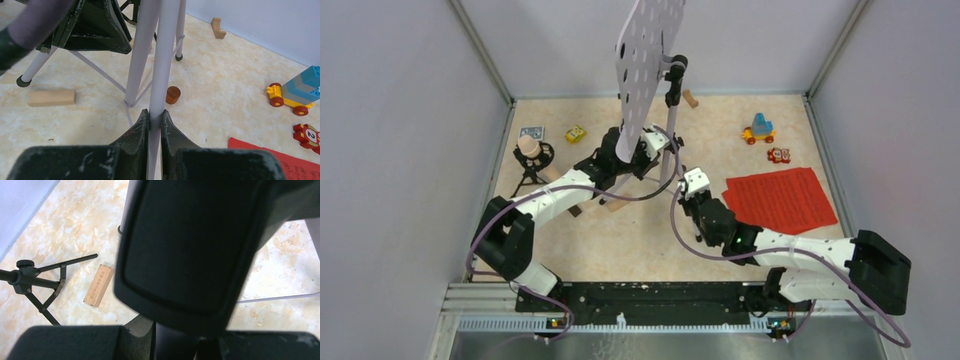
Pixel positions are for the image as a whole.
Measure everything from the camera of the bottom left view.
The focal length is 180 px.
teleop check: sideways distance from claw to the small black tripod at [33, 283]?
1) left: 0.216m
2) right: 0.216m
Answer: 1
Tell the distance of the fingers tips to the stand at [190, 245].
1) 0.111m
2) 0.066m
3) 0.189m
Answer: 1
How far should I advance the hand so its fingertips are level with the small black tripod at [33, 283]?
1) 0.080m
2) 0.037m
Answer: 1
